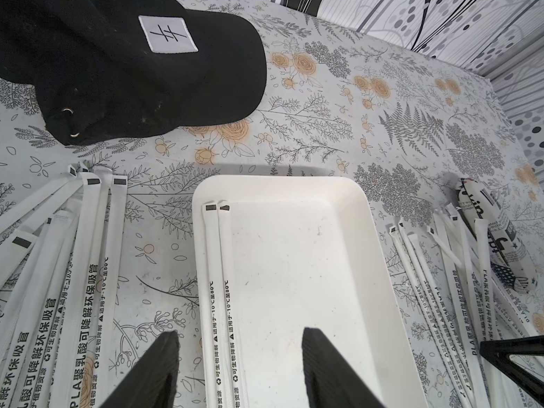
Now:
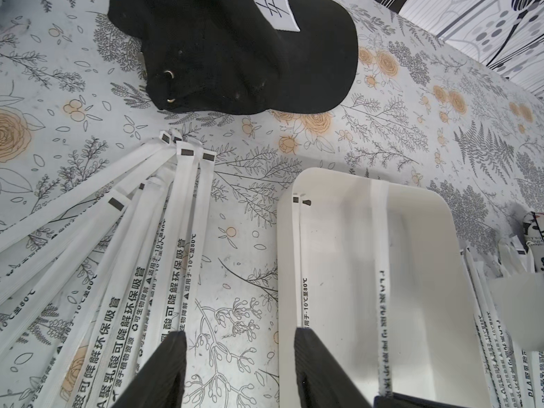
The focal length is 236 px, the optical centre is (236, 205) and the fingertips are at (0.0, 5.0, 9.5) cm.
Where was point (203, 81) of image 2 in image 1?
[96, 113]
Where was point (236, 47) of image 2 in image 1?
[128, 77]
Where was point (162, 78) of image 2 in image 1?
[60, 117]
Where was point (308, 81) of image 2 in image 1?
[215, 94]
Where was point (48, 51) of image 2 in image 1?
out of view
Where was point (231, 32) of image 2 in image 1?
[117, 65]
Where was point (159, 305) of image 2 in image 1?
[71, 331]
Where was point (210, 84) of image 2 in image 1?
[100, 115]
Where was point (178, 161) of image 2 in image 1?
[84, 192]
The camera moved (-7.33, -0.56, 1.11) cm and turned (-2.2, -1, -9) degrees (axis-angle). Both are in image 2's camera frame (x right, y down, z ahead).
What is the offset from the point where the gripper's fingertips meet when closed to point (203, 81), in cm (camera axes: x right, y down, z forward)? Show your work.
Match in image 1: (96, 113)
Lens distortion: small
Without the rotation = (96, 113) rotated by (2.2, 1, 9) degrees = (116, 83)
Shift in x = 116 - 203 = -87 px
Pixels from centre = 116 - 236 = -120 px
Depth = (focal length · move right - pixels from centre · move ahead) / shift = (236 · (-7.33) - (-120) · 1.11) / (-87) = (-1729.88 - (-133.2)) / (-87) = -1596.68 / (-87) = 18.4 cm
Right of the camera ≈ -2.5 cm
Down from the camera ≈ -9.1 cm
From the fingertips = (right, down, depth) - fingertips = (-2.5, -9.1, 18.4) - (0.0, 5.0, 9.5) = (-2.5, -14.1, 8.9) cm
Between the fingers? no
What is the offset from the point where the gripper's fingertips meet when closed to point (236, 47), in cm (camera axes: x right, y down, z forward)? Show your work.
Match in image 1: (128, 77)
Lens distortion: small
Without the rotation = (128, 77) rotated by (2.2, 1, 9) degrees = (153, 51)
Shift in x = 153 - 236 = -83 px
Pixels from centre = 153 - 236 = -83 px
Depth = (focal length · move right - pixels from centre · move ahead) / shift = (236 · (-7.33) - (-83) · 1.11) / (-83) = (-1729.88 - (-92.13)) / (-83) = -1637.75 / (-83) = 19.7 cm
Right of the camera ≈ 0.0 cm
Down from the camera ≈ -12.3 cm
From the fingertips = (right, down, depth) - fingertips = (0.0, -12.3, 19.7) - (0.0, 5.0, 9.5) = (0.0, -17.3, 10.2) cm
Between the fingers? no
